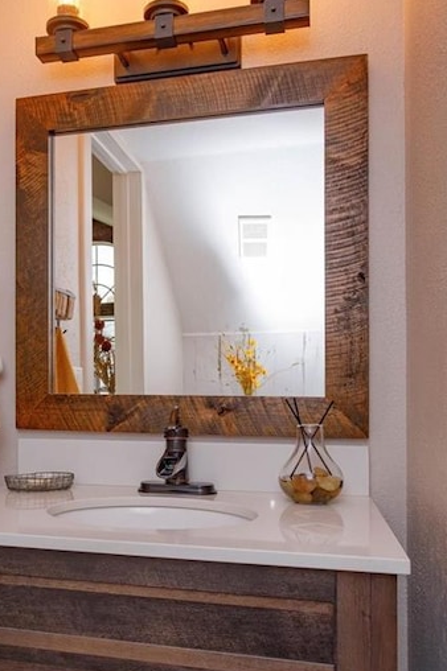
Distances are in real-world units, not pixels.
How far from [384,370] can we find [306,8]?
78cm

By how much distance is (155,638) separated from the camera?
97cm

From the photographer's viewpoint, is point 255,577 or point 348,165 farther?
point 348,165

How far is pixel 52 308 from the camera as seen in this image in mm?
1683

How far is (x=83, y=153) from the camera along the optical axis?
1.72 metres

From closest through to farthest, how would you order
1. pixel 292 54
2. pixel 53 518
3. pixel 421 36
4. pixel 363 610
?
pixel 363 610 < pixel 53 518 < pixel 421 36 < pixel 292 54

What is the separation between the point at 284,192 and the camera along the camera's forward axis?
5.28 feet

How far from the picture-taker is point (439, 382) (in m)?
1.18

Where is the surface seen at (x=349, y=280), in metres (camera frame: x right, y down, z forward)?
(0.27, -0.11, 1.55)

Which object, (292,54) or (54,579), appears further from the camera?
(292,54)

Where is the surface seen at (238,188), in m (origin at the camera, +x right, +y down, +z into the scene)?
(0.03, -0.33, 1.64)

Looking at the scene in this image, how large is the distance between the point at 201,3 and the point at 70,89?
1.19 ft

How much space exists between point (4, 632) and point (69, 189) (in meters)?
1.08

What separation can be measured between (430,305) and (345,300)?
29 cm

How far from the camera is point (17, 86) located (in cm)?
178

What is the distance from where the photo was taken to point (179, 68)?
5.47 feet

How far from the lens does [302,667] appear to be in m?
0.92

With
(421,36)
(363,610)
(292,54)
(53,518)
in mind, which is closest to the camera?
(363,610)

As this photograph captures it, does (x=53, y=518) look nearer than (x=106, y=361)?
Yes

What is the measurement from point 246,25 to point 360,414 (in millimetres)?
865

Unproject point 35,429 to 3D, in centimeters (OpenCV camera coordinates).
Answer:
(-47, 24, 165)

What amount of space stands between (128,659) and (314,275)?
0.93m

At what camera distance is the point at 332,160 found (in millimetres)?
1594
